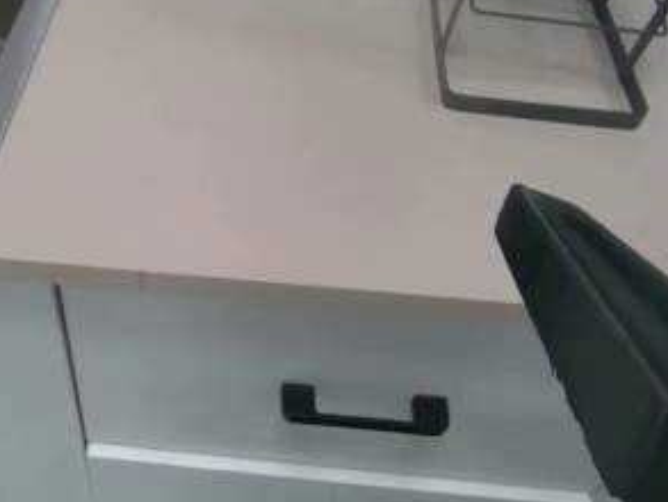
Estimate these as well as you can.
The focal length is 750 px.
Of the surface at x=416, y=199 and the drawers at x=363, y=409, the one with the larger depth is the drawers at x=363, y=409.
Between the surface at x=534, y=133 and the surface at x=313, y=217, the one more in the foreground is the surface at x=313, y=217.
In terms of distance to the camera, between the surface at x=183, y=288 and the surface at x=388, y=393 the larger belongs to the surface at x=388, y=393.
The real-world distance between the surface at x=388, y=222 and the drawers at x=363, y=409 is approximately 14.9 cm.
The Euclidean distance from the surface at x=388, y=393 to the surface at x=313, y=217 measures 14.1 cm.
